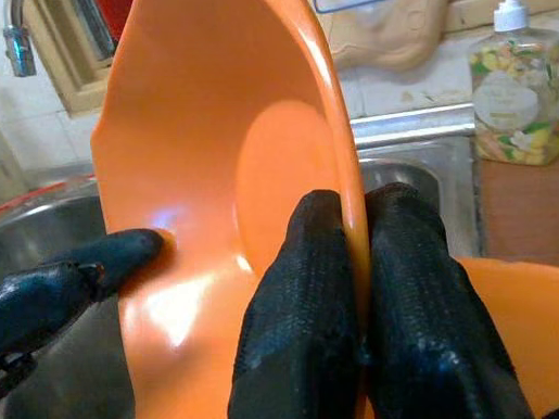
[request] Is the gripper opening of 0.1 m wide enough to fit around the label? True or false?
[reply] True.
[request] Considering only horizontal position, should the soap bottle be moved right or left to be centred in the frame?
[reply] Left.
